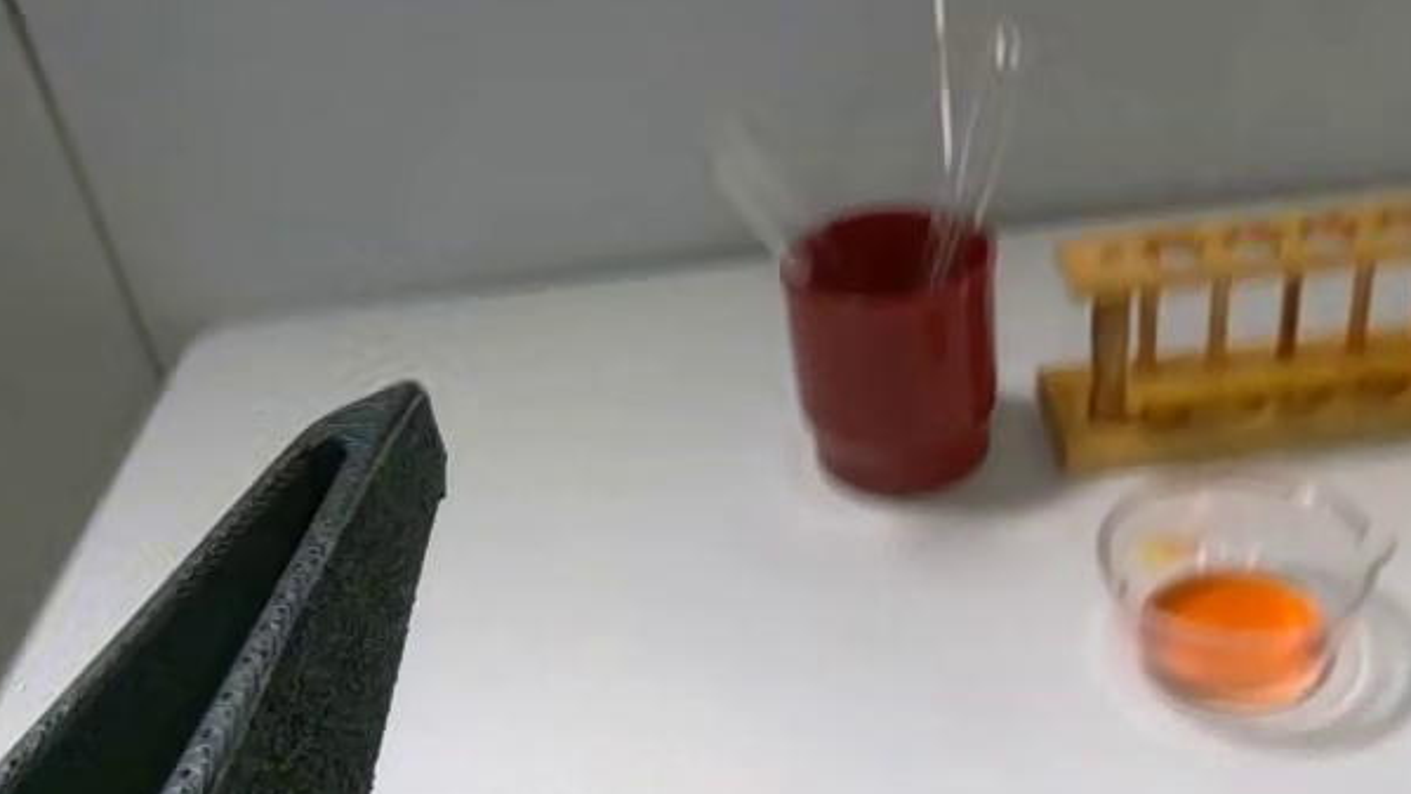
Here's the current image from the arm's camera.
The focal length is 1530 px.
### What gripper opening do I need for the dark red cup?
Approximately 73 mm.

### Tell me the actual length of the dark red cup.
Somewhere around 112 mm.

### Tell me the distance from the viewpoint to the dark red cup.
Around 541 mm.

